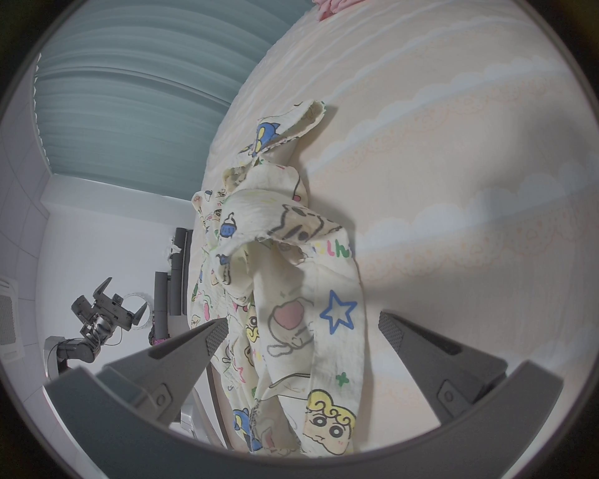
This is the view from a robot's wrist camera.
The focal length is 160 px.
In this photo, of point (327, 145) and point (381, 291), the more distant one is point (327, 145).
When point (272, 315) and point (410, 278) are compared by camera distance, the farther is point (272, 315).
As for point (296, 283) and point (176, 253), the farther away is point (176, 253).
